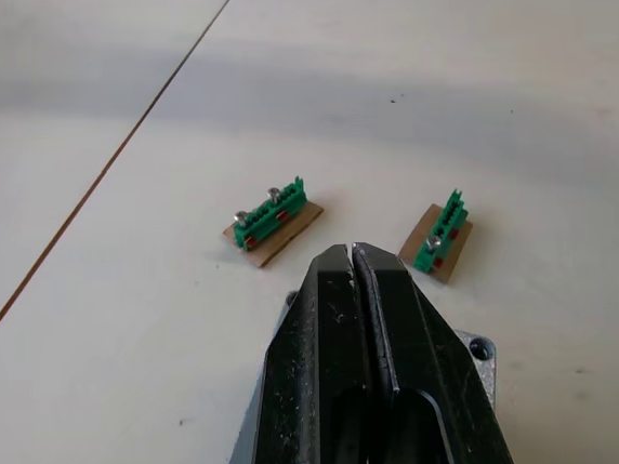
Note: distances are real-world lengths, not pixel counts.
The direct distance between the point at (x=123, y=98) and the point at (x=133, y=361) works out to 19.3 centimetres.
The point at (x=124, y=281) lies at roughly 21.2 centimetres from the camera.
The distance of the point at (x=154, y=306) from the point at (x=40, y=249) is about 7.3 centimetres.
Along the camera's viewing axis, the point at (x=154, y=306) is 20.4 centimetres out.
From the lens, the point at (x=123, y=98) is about 29.6 centimetres away.
